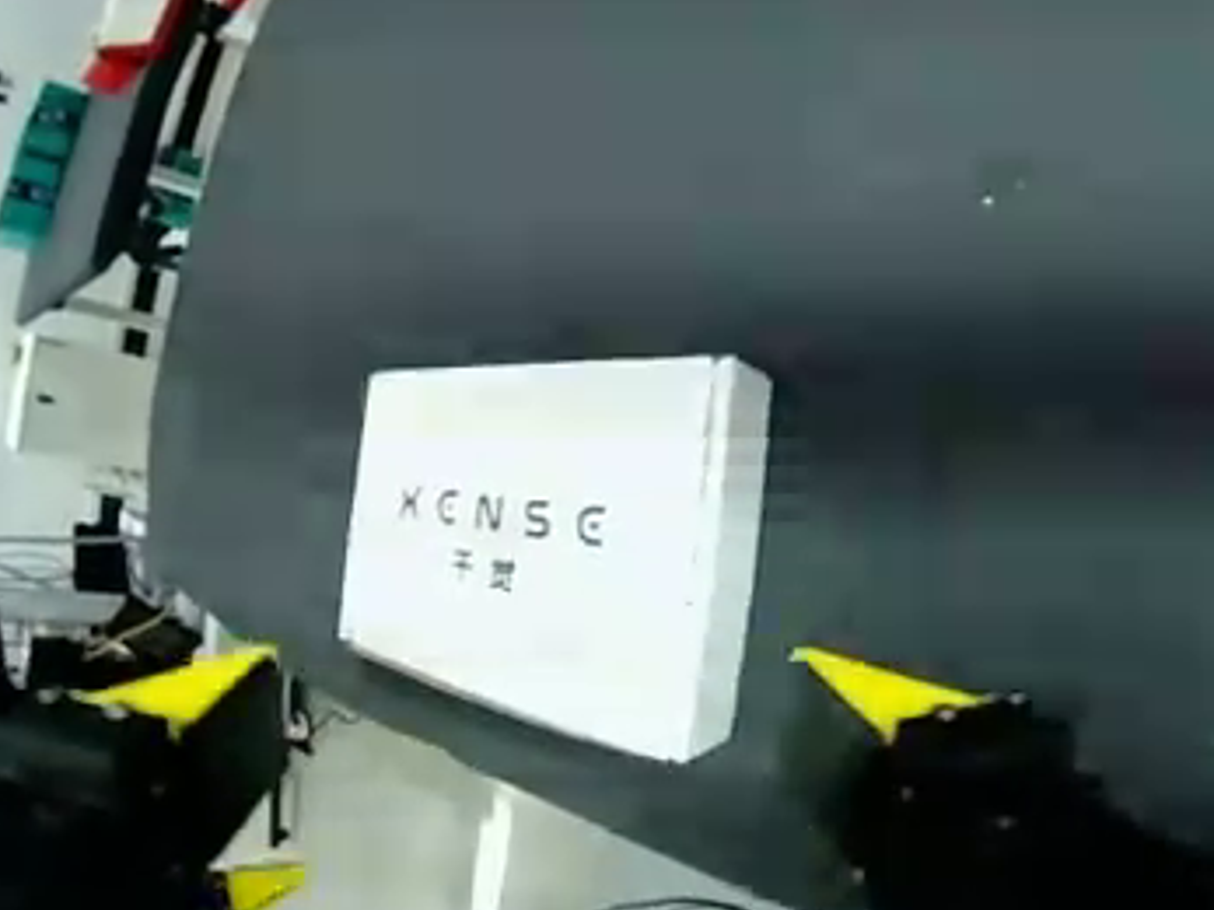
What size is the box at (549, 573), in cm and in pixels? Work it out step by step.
Physical size ≈ 15.0 cm
Edges: (532, 722), (574, 360)
Size in the image = √((574 − 532)² + (722 − 360)²) = 364 px
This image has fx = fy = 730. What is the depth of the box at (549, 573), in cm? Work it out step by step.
Distance = focal length × physical size / size in the image = 730 × 15.0 / 364 = 30.1 cm
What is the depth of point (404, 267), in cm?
45.6
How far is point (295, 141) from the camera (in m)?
0.611
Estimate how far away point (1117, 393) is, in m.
0.183
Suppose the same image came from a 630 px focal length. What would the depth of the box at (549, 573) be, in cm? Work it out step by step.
Distance = focal length × physical size / size in the image = 630 × 15.0 / 364 = 26.0 cm
